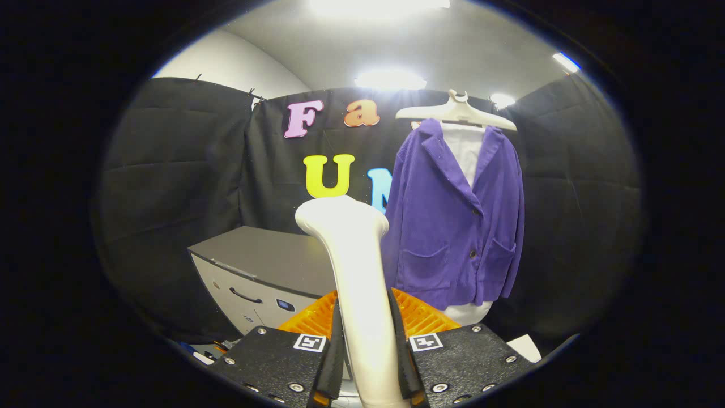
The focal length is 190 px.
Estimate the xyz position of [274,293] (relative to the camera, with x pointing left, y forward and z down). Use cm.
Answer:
(19.0, 31.3, 19.3)

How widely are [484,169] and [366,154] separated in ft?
2.484

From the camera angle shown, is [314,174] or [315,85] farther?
[315,85]

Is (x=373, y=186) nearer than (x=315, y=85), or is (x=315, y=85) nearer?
(x=373, y=186)

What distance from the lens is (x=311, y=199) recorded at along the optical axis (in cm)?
105.0

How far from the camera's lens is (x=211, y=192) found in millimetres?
774

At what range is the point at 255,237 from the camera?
0.542 meters

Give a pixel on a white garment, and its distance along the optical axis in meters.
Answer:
(464, 149), 0.418 meters

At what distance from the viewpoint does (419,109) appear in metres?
0.452

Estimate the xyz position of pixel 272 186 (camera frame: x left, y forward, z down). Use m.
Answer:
(0.567, 1.004, -0.170)

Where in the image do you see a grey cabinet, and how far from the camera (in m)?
(255, 272), 0.339 m

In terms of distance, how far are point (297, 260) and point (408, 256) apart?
0.923ft

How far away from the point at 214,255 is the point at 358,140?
977 mm

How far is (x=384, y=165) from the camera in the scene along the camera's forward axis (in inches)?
40.27

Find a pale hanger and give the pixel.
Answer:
(456,113)

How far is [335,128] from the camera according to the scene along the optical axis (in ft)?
3.349

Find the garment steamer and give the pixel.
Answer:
[357, 272]

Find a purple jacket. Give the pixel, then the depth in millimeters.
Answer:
(456, 221), 423 millimeters

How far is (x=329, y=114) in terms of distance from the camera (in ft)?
3.309

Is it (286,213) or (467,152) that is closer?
(467,152)

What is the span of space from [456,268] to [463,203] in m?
0.190

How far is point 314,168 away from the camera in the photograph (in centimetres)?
104.2
